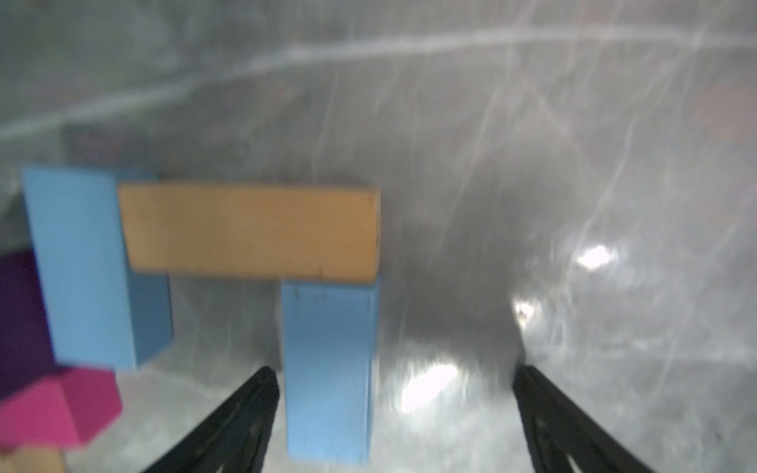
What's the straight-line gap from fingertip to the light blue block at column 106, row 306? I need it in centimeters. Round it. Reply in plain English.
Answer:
Approximately 10 centimeters.
